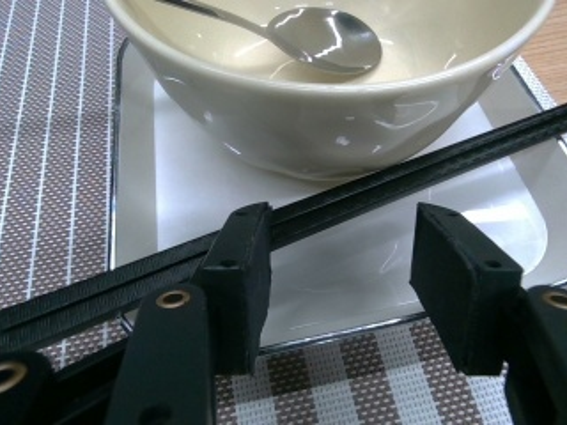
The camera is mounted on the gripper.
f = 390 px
Find the depth of the small square steel tray at x=516, y=220. [cm] Just the number.
Answer: 13.2
Find the depth of the point at x=514, y=73. [cm] Just the number.
Answer: 14.2
Find the depth of the cream bowl at x=328, y=124. [cm] Just the number.
Answer: 8.6
Find the depth of the metal spoon at x=319, y=36. [cm] Just the number.
Answer: 14.9
Find the depth of the point at x=387, y=188. [cm] Just the number.
Answer: 10.6
